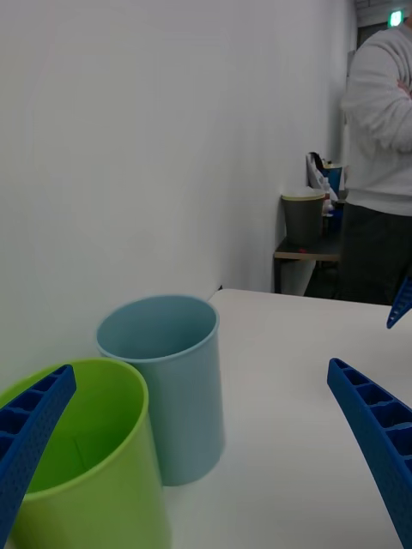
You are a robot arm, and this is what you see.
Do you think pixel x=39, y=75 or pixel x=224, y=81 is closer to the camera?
pixel x=39, y=75
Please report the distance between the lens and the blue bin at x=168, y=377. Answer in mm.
388
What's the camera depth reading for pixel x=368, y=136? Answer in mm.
986
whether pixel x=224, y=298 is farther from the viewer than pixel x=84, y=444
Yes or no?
Yes.
